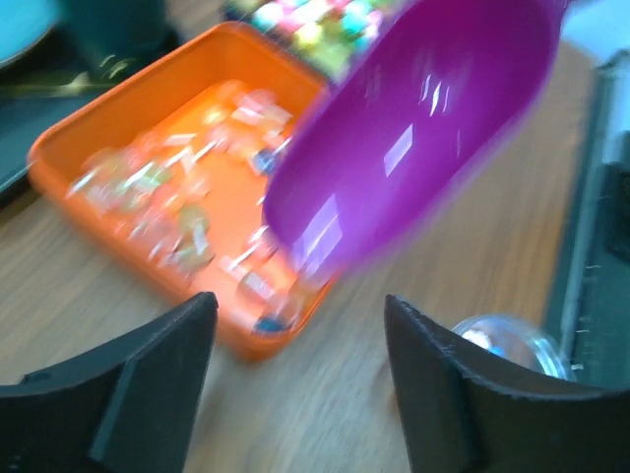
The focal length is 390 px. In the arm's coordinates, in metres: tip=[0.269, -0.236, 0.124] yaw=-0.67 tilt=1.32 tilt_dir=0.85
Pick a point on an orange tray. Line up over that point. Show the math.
Orange tray: pixel (162, 101)
Where the gripper would land: (276, 347)
Gap right in the picture: about -0.095 m
Gap up in the picture: about 0.178 m
Picture right, in the arm's axes = (cos(yaw), sin(yaw)) = (cos(-0.67), sin(-0.67)) = (0.784, -0.621)
Picture up, in the arm's axes = (-sin(yaw), cos(yaw)) = (0.621, 0.784)
Move = gap right * picture right + gap up * picture up = -0.095 * (0.784, -0.621) + 0.178 * (0.621, 0.784) = (0.036, 0.199) m
Goal = tip + move = (0.269, -0.236) + (0.036, 0.199) = (0.305, -0.037) m
Length of the move = sqrt(0.036^2 + 0.199^2) = 0.202 m
Already lined up (within 0.02 m)? 0.202 >= 0.02, so no
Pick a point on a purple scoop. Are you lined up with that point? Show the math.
Purple scoop: pixel (447, 81)
Where the gripper would land: (276, 347)
Gap right in the picture: about 0.043 m
Gap up in the picture: about 0.068 m
Picture right, in the arm's axes = (cos(yaw), sin(yaw)) = (cos(-0.67), sin(-0.67)) = (0.784, -0.621)
Picture up, in the arm's axes = (-sin(yaw), cos(yaw)) = (0.621, 0.784)
Move = gap right * picture right + gap up * picture up = 0.043 * (0.784, -0.621) + 0.068 * (0.621, 0.784) = (0.076, 0.027) m
Goal = tip + move = (0.269, -0.236) + (0.076, 0.027) = (0.345, -0.209) m
Length of the move = sqrt(0.076^2 + 0.027^2) = 0.081 m
Lined up (within 0.02 m)? 0.081 >= 0.02, so no
